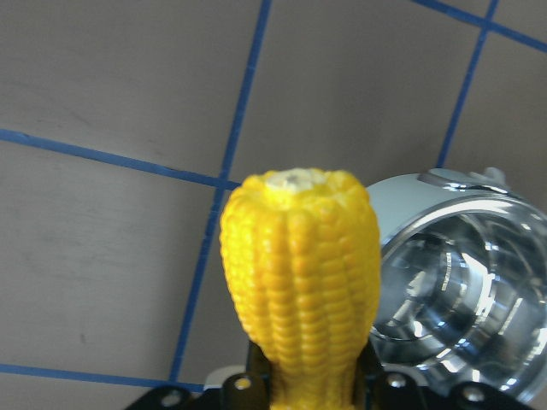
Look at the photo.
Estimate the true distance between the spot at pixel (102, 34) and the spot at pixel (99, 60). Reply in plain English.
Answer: Straight-line distance, the spot at pixel (102, 34) to the spot at pixel (99, 60): 23 millimeters.
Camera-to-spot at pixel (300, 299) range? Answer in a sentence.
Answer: In this image, the depth of the spot at pixel (300, 299) is roughly 116 millimeters.
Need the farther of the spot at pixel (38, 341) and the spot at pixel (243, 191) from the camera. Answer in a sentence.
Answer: Between the spot at pixel (38, 341) and the spot at pixel (243, 191), the one lying at greater depth is the spot at pixel (38, 341).
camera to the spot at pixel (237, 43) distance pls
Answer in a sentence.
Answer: The spot at pixel (237, 43) has a depth from the camera of 392 millimeters.
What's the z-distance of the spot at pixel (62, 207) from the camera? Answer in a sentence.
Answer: By my estimate, the spot at pixel (62, 207) is 391 millimeters from the camera.
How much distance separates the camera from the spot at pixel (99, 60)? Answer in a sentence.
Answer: The spot at pixel (99, 60) sits 371 millimeters from the camera.
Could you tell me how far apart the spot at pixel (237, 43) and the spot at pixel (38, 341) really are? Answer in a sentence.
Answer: distance from the spot at pixel (237, 43) to the spot at pixel (38, 341) is roughly 369 millimeters
